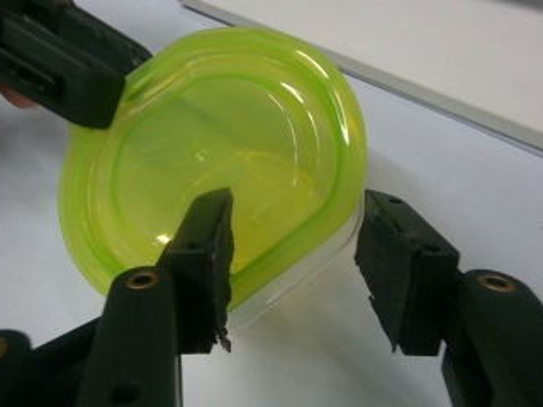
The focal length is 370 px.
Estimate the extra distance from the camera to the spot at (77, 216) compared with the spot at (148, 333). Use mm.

65

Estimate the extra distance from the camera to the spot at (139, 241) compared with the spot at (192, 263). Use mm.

49

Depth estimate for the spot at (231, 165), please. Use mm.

124

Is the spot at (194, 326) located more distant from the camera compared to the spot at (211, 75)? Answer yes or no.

no

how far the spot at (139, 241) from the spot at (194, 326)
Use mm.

56

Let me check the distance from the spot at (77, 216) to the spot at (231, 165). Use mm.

54

